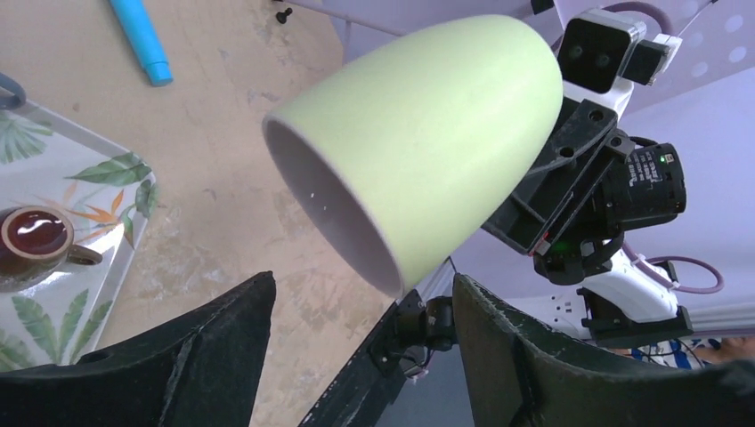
**Starting a slow downward pan at the top of the picture, which would a viewer see before the other: the light green mug at (404,144) or the brown mug at (37,246)?**
The light green mug.

**For an observer opposite the camera and looking at it, does the brown mug at (37,246) appear to the right of the light green mug at (404,144)?**
Yes.

**In the camera image, which way does the gripper travel when it goes straight from the light green mug at (404,144) over to the brown mug at (37,246): left or right?**
Left.

**Suppose a leash fixed at the camera lets a toy go as far as the light green mug at (404,144) at most. Could the toy get to the brown mug at (37,246)?**
No.

